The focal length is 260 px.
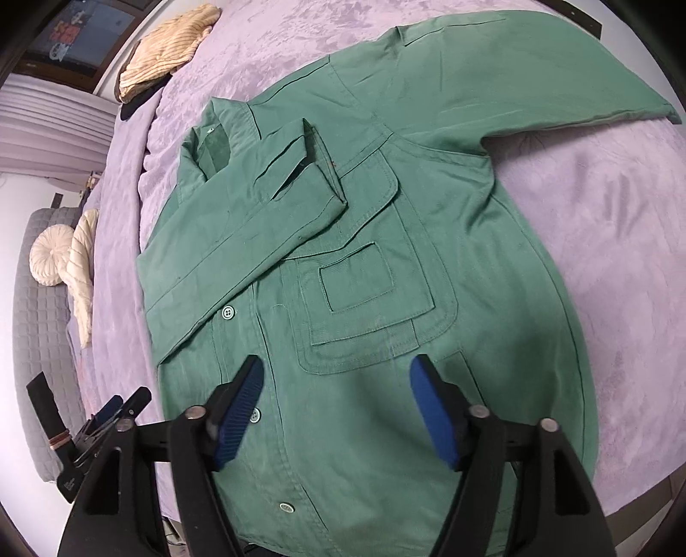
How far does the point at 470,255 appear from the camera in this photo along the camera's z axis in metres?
0.158

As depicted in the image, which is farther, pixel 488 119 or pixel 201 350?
pixel 201 350

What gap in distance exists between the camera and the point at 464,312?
0.156 metres

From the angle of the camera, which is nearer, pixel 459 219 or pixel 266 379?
pixel 459 219

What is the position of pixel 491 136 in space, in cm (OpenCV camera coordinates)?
(11.6, -11.6, 14.7)

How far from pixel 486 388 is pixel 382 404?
0.246 ft

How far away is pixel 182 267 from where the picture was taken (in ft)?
1.083

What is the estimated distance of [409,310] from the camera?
176 mm

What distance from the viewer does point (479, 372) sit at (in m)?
0.142

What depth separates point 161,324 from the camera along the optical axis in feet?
1.138

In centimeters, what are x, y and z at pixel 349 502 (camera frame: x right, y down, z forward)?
(1.0, 17.4, 16.3)

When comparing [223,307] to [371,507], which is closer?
[371,507]

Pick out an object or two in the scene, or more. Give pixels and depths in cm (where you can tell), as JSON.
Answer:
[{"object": "tan knitted garment", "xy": [167, 46]}, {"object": "chest pocket", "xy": [369, 300], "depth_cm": 19.3}]

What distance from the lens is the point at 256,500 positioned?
0.704 feet

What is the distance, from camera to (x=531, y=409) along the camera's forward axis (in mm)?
116

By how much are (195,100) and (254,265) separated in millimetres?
436

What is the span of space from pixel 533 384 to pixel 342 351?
13.9cm

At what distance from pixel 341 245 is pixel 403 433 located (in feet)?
0.502
